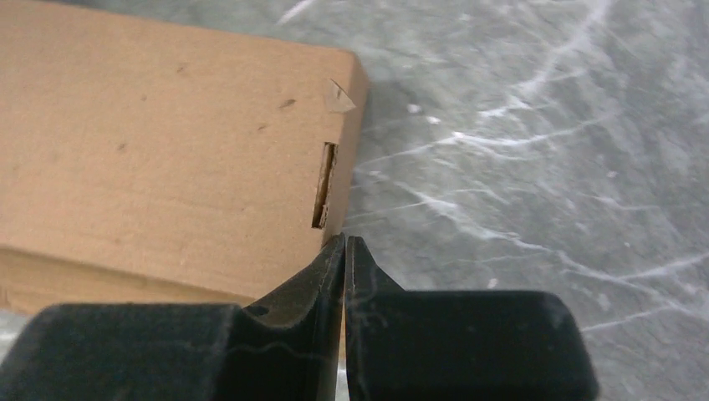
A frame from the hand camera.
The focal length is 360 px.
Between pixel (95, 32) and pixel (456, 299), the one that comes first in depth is pixel (456, 299).
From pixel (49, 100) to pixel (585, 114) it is 21.9 centimeters.
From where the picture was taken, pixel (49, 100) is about 12.9 centimeters away.
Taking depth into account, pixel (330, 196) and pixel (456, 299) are 10.3 centimeters apart.
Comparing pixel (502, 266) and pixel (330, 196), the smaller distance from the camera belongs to pixel (330, 196).
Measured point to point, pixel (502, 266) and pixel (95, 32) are 19.4 centimeters apart.
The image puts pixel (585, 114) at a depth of 16.6 centimeters.
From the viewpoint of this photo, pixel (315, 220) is 13.3 centimeters away.
